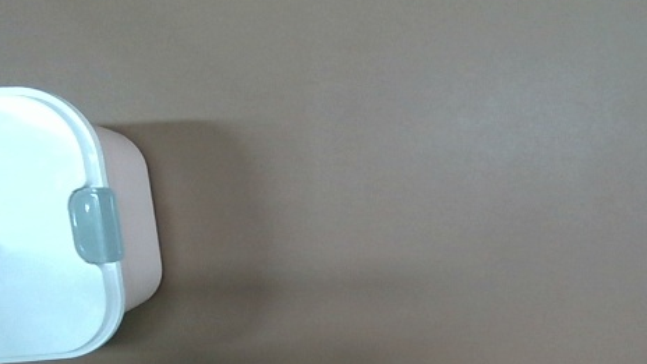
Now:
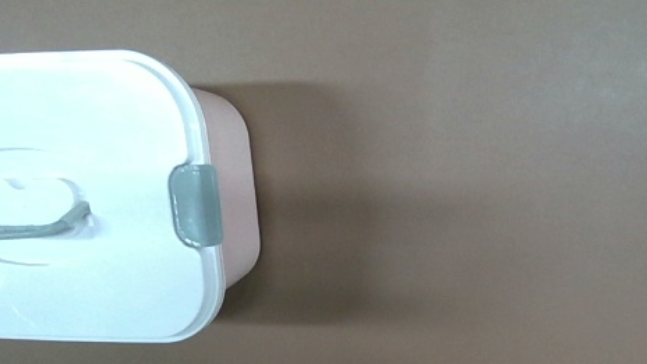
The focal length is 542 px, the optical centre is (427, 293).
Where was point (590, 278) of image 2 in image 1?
[467, 280]
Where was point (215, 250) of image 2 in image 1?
[116, 266]
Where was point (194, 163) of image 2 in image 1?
[93, 186]
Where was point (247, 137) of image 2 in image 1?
[146, 170]
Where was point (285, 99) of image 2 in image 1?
[181, 135]
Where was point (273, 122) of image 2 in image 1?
[171, 156]
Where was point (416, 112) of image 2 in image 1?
[302, 142]
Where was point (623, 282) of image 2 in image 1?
[496, 282]
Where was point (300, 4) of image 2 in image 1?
[192, 52]
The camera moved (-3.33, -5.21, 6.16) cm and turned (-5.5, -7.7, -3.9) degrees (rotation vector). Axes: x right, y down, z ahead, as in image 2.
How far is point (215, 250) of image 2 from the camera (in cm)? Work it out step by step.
Same point in image 1: (116, 266)
Lens distortion: small
Without the rotation = (116, 266) rotated by (5.5, 7.7, 3.9) degrees = (208, 199)
Shift in y = 199 - 250 = -51 px
Pixels from centre = 199 - 293 = -94 px
Depth = (focal length × move down - pixels from centre × move ahead) / shift = (542 × (-5.21) - (-94) × 6.16) / (-51) = (-2823.82 - (-579.04)) / (-51) = -2244.78 / (-51) = 44.0 cm
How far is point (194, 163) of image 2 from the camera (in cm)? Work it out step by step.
Same point in image 1: (93, 186)
Lens distortion: small
Without the rotation = (93, 186) rotated by (5.5, 7.7, 3.9) degrees = (189, 121)
Shift in y = 121 - 163 = -42 px
Pixels from centre = 121 - 293 = -172 px
Depth = (focal length × move down - pixels from centre × move ahead) / shift = (542 × (-5.21) - (-172) × 6.16) / (-42) = (-2823.82 - (-1059.52)) / (-42) = -1764.3 / (-42) = 42.0 cm
